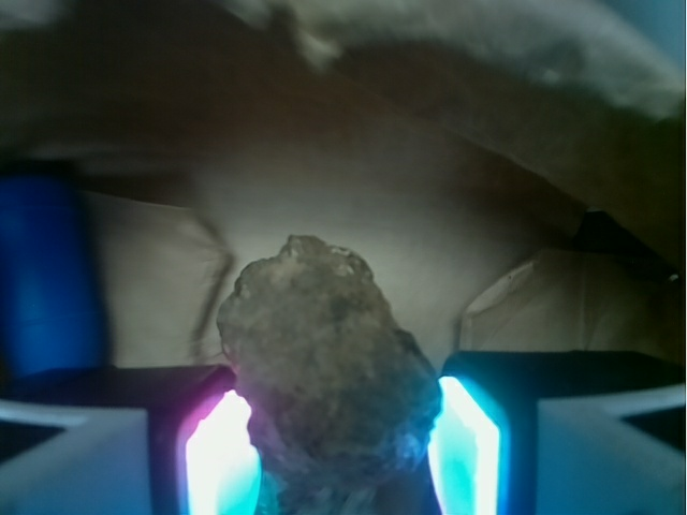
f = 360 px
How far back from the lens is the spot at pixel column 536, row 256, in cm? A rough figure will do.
14 cm.
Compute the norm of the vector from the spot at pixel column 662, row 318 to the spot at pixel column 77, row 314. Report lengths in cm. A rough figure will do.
21 cm.
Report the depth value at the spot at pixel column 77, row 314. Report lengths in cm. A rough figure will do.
12 cm.
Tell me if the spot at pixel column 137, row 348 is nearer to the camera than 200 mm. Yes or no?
Yes.
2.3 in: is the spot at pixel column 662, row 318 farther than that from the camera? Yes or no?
Yes.
